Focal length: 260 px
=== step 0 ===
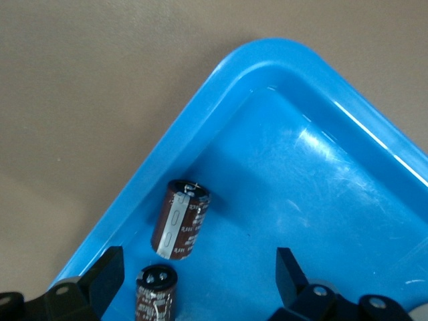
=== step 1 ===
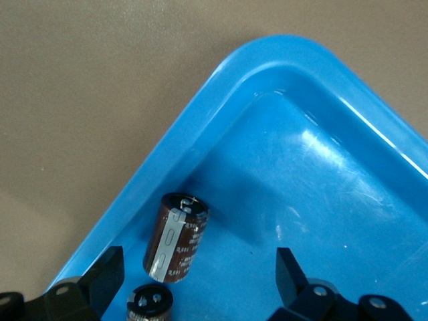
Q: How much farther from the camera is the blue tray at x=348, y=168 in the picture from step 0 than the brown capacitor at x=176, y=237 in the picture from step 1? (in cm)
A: 3.1
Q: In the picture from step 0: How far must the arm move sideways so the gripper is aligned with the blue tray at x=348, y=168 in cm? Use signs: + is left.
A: -9.8
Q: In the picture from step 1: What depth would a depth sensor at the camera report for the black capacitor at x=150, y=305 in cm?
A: 16.8
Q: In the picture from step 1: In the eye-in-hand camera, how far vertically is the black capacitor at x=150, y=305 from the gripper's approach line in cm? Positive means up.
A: -3.0
